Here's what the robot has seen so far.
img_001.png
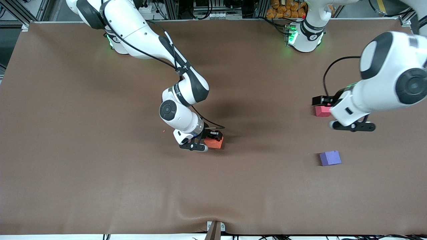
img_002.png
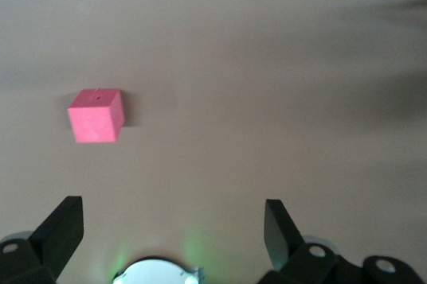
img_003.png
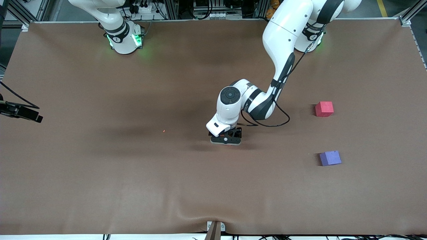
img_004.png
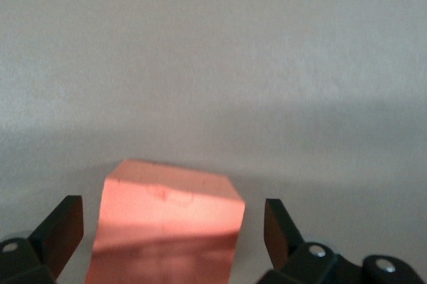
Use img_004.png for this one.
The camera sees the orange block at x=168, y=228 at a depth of 12.6 cm.
